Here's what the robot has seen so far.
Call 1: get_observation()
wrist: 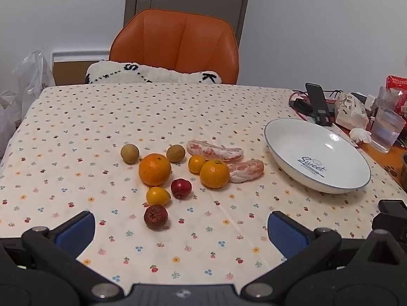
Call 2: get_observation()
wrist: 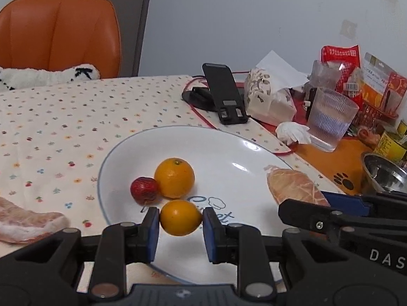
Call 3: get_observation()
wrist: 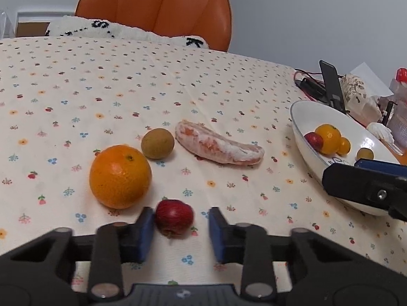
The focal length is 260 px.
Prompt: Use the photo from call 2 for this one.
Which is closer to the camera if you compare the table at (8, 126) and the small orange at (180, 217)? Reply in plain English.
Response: Checking the table at (8, 126) against the small orange at (180, 217), the one with less depth is the small orange.

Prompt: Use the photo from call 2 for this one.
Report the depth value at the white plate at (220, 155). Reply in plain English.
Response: The image puts the white plate at (220, 155) at a depth of 31.0cm.

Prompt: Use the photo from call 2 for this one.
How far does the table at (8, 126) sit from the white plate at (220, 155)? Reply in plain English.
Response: The distance from the white plate at (220, 155) to the table at (8, 126) is 29.1cm.

